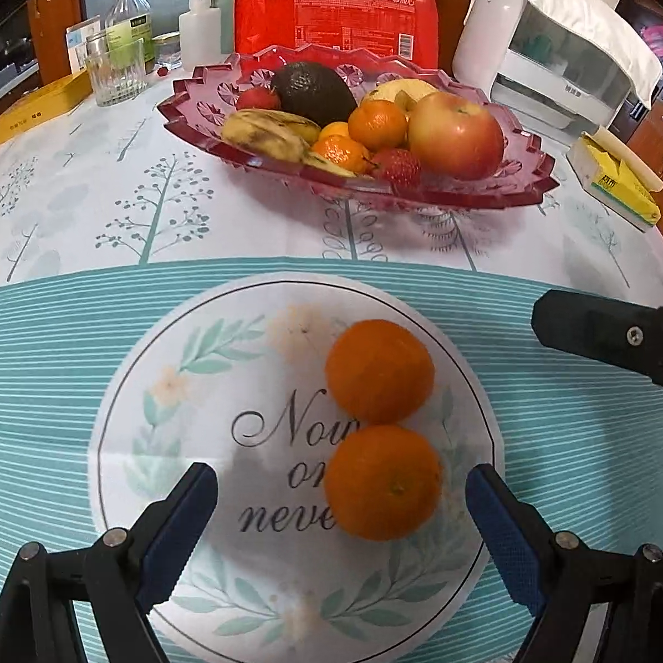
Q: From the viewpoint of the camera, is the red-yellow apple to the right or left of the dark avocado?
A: Right
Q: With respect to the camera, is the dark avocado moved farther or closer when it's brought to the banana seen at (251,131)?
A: Closer
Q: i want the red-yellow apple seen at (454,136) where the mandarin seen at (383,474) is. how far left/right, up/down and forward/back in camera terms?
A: 56 mm left / 181 mm down / 50 mm back
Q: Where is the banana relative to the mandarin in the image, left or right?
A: Left
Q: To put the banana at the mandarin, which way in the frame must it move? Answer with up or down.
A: Down
